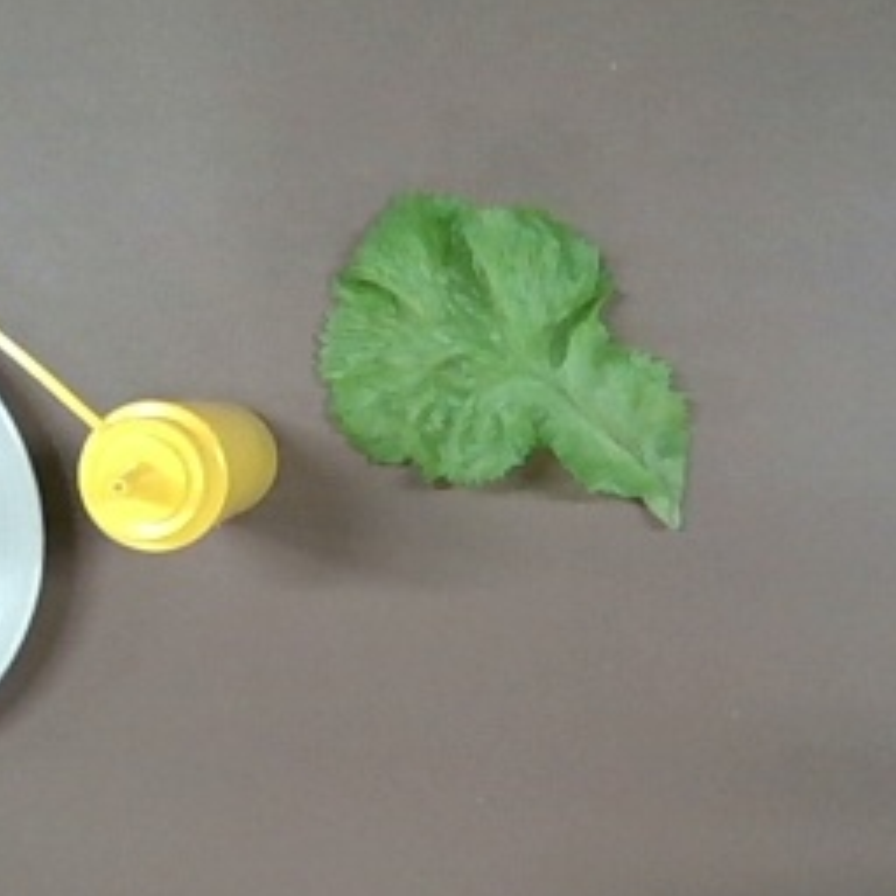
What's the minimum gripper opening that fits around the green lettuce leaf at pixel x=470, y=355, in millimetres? Approximately 143 millimetres.
